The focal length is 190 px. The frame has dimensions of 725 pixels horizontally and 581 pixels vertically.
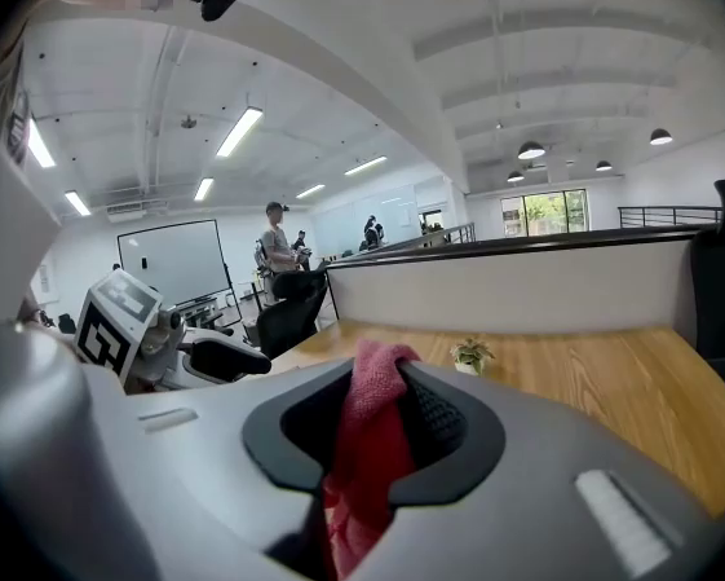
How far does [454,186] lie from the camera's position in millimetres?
4456

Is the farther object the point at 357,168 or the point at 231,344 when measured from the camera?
the point at 357,168

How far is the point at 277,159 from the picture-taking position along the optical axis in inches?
173.00

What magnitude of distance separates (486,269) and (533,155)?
162.04 inches

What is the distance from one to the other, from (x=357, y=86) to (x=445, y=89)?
3.15m

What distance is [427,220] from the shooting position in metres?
5.31

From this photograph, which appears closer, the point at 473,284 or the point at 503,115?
the point at 473,284

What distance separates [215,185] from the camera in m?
4.43

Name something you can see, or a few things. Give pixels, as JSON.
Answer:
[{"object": "cloth", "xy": [366, 463]}]

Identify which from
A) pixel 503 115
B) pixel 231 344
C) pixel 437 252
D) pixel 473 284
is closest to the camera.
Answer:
pixel 231 344

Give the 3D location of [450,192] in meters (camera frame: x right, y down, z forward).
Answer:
(2.199, -2.451, 4.195)

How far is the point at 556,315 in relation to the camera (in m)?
0.39

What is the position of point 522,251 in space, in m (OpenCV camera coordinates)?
(0.426, -0.094, 0.413)

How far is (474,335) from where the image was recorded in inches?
21.15

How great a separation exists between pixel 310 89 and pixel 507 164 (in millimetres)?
6491

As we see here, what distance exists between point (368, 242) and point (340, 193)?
2533mm

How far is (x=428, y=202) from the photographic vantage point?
199.79 inches

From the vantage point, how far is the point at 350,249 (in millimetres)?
6333
